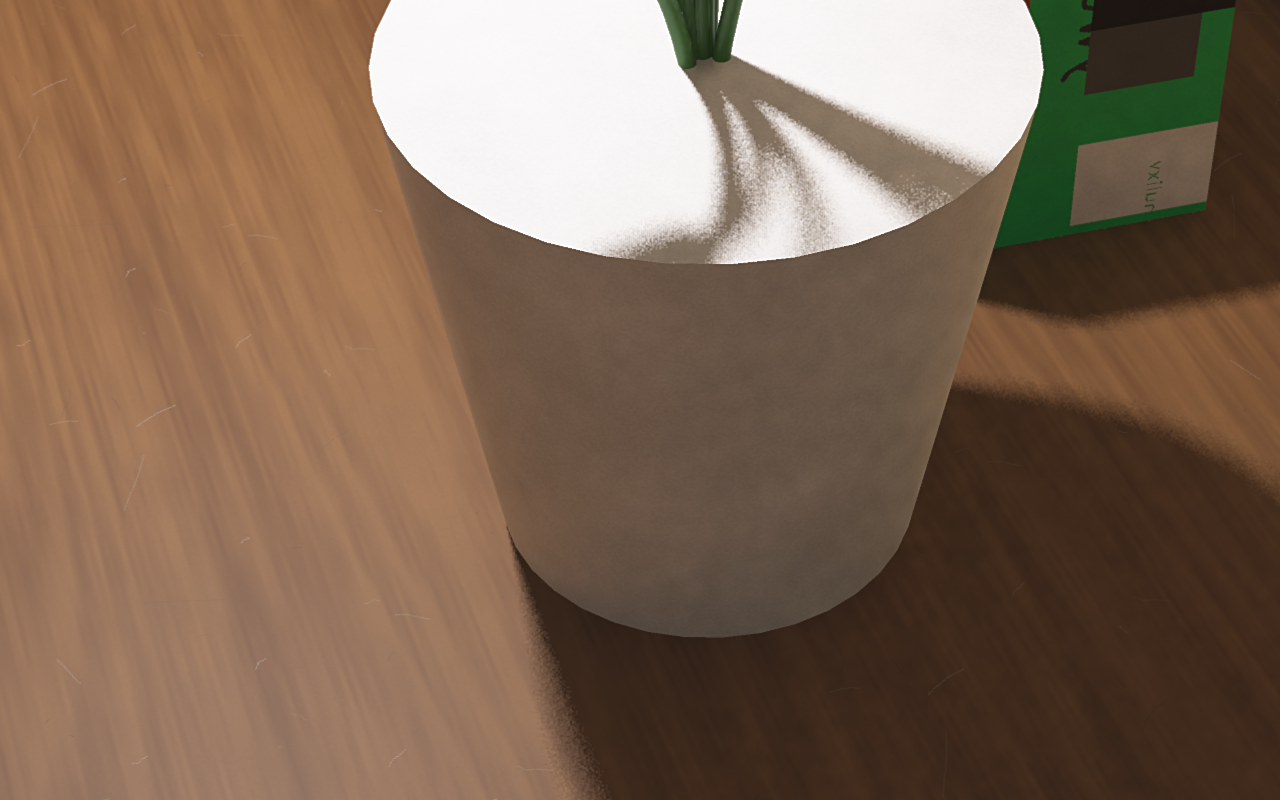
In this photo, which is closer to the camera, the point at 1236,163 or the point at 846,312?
the point at 846,312

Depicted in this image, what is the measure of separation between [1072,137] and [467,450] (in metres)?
0.178

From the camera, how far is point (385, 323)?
73.3 centimetres

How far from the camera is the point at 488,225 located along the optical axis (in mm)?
560

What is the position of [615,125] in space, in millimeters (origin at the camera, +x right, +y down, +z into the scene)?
(-5, -57, 580)

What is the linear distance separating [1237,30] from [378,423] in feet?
0.957

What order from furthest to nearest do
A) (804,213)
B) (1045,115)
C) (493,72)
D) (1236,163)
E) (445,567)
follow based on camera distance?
(1236,163), (1045,115), (445,567), (493,72), (804,213)

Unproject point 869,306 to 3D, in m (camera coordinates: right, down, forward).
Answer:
(0.046, -0.019, 0.569)

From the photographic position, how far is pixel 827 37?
602 millimetres

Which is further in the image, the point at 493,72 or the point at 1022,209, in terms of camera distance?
the point at 1022,209

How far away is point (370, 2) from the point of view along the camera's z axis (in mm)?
843

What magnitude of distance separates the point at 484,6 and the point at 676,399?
10.1 centimetres

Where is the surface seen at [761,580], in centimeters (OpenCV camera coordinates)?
(2.7, 4.1, 63.2)

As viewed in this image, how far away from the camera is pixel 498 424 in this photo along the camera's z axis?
622mm

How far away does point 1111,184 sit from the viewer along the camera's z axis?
74.5 cm

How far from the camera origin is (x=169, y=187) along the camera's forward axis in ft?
2.552

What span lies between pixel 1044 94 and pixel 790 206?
0.593 ft

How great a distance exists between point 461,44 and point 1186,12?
8.26 inches

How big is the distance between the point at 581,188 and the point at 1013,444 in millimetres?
175

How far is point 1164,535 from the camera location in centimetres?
67.0

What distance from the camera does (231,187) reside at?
0.777 meters

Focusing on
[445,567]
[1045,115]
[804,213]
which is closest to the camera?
[804,213]
